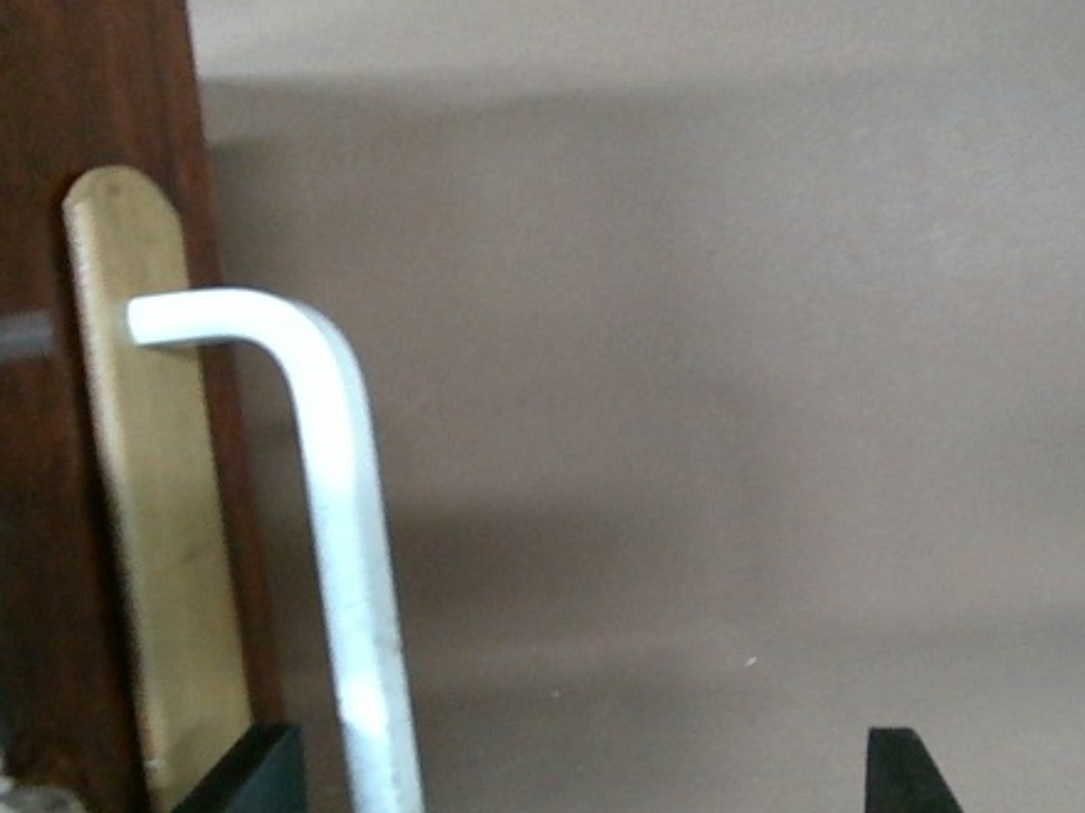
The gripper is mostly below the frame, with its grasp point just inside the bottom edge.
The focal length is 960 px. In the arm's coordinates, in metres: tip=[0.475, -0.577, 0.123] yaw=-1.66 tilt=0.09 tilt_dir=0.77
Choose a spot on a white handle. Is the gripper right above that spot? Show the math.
White handle: pixel (317, 359)
Where the gripper would land: (642, 610)
Gap right in the image ~ -0.034 m
Gap up in the image ~ 0.072 m
Image right, in the arm's axes = (cos(yaw), sin(yaw)) = (cos(-1.66), sin(-1.66)) = (-0.089, -0.996)
Image up, in the arm's axes = (-sin(yaw), cos(yaw)) = (0.996, -0.089)
Move = gap right * image right + gap up * image up = -0.034 * (-0.089, -0.996) + 0.072 * (0.996, -0.089) = (0.075, 0.027) m
New position = tip + move = (0.475, -0.577) + (0.075, 0.027) = (0.550, -0.550) m
Length of the move = sqrt(0.075**2 + 0.027**2) = 0.080 m
Lined up (within 0.02 m)? 0.080 >= 0.02, so no
